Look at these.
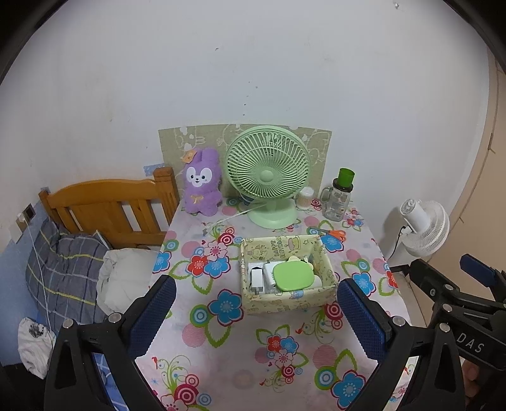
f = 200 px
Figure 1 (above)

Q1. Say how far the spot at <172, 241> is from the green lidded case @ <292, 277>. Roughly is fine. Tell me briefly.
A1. Around 38 cm, point to point.

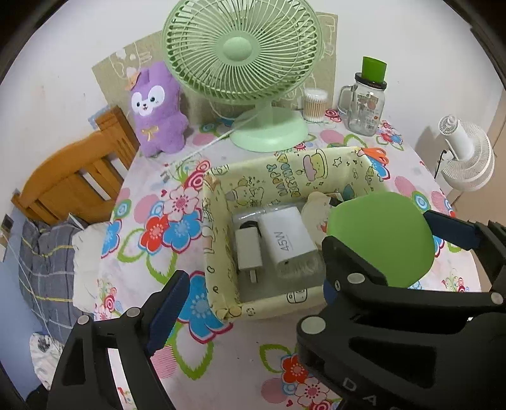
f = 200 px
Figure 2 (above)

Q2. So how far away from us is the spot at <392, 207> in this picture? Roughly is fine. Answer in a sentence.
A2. The depth is 12 cm.

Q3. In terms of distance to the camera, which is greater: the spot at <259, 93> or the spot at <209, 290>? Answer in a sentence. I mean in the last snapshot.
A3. The spot at <259, 93> is more distant.

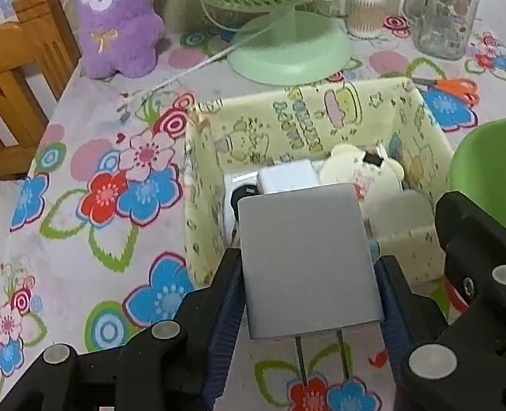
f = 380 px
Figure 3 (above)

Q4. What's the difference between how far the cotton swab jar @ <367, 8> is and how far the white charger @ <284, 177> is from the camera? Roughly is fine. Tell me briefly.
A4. 16 cm behind.

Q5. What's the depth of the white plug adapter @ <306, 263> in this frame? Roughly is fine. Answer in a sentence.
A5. I'd say 11 cm.

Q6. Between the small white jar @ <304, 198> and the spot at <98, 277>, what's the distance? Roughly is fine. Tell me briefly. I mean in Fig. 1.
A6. roughly 93 cm

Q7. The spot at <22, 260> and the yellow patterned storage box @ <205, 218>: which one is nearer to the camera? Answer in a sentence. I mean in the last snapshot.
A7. It's the yellow patterned storage box @ <205, 218>.

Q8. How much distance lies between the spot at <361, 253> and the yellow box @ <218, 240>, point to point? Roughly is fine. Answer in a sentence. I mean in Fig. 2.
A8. That's roughly 12 cm.

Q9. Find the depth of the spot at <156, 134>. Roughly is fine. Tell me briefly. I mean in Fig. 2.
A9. Maybe 35 cm.

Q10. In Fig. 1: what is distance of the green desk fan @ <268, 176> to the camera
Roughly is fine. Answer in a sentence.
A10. I'd say 45 cm.

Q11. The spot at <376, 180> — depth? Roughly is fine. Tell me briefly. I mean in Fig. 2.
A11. Depth: 19 cm.

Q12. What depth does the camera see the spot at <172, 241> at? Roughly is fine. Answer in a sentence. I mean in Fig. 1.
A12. The spot at <172, 241> sits about 57 cm away.

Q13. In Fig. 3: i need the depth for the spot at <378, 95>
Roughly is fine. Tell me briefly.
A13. Looks like 30 cm.

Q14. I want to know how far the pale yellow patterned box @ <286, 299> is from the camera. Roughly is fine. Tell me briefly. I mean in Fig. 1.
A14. Approximately 35 cm.

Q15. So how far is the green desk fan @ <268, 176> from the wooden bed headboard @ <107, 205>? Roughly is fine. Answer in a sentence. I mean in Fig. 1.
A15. My estimate is 75 cm.

